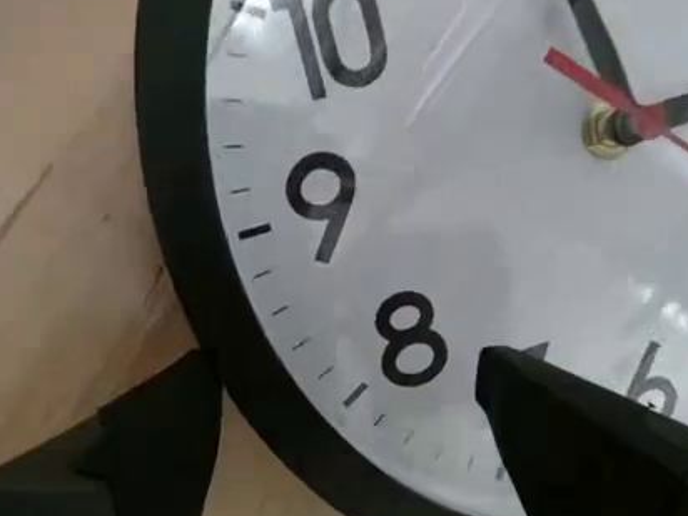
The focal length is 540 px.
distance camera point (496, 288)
From where the picture was taken, point (496, 288) is about 15.4 centimetres away.
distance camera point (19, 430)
From where the picture was taken, point (19, 430) is about 11.0 centimetres away.
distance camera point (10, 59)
From where the picture was taken, point (10, 59) is about 12.7 centimetres away.
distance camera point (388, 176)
From where the picture was taken, point (388, 176) is about 14.6 centimetres away.
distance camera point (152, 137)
From where the picture was taken, point (152, 137) is about 10.8 centimetres away.
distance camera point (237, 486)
From where the picture was taken, point (237, 486) is about 12.6 centimetres away.
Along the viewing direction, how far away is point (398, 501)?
The distance from the camera to point (398, 501) is 11.9 centimetres.
